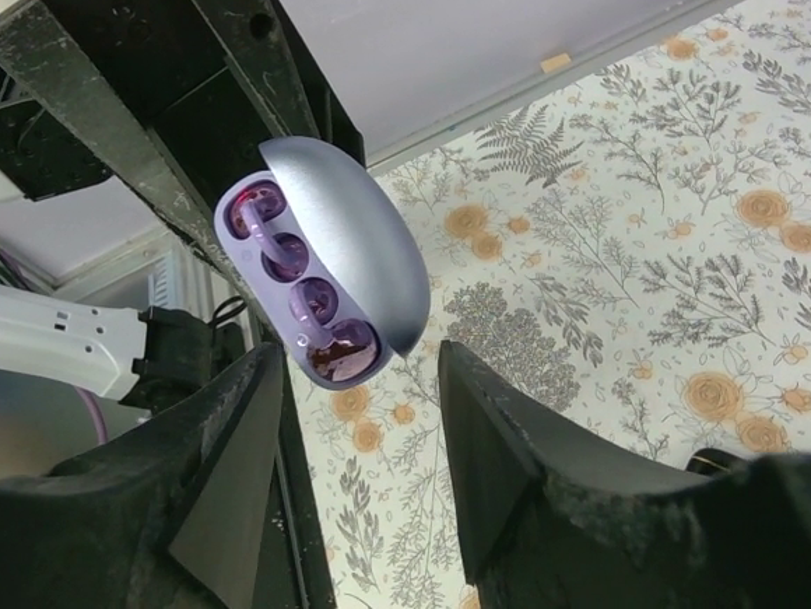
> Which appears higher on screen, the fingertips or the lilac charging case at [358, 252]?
the lilac charging case at [358, 252]
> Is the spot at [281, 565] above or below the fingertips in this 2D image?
below
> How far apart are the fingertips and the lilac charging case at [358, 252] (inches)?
1.1
